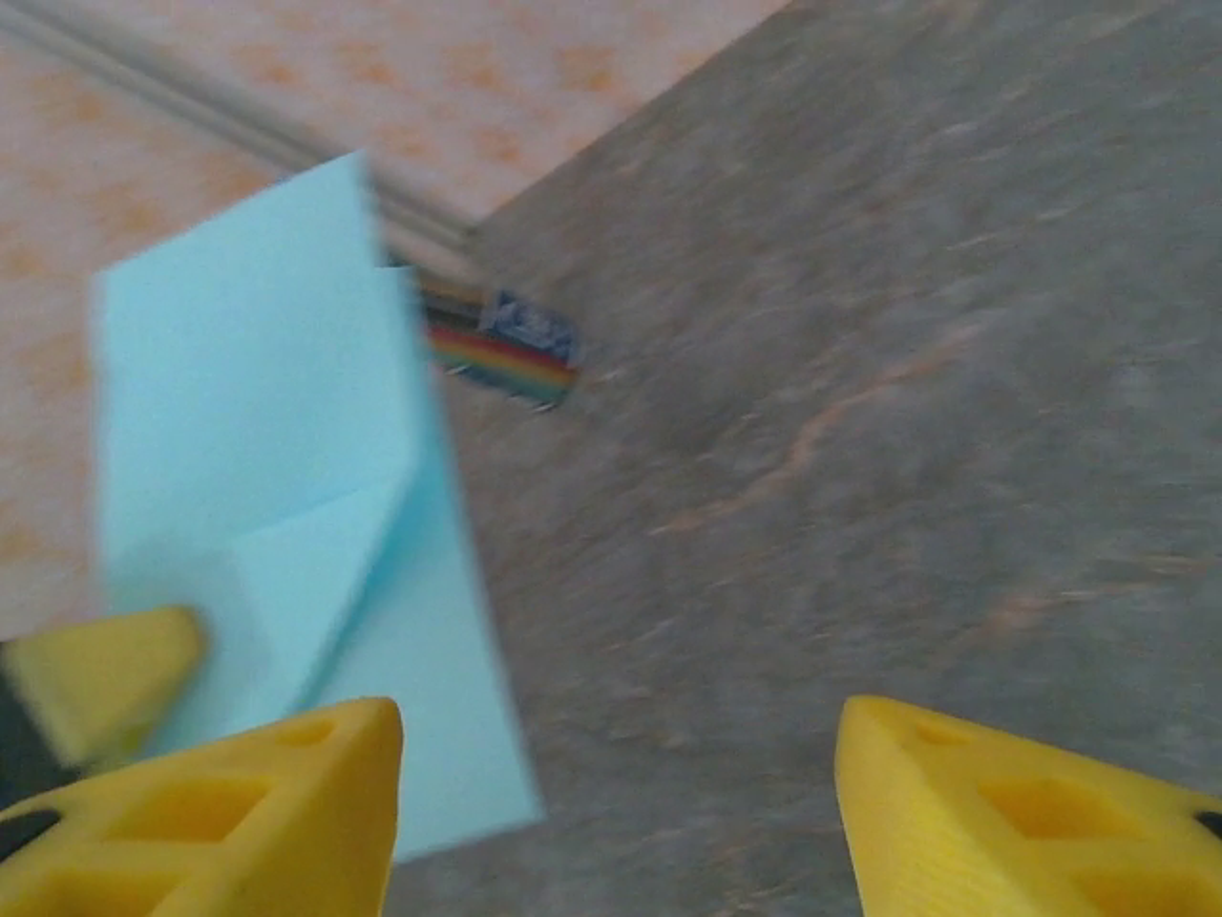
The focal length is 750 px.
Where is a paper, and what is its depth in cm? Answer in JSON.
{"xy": [277, 495], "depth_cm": 20.0}
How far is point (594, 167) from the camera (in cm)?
57.2
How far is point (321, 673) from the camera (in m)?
0.19
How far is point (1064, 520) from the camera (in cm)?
23.0
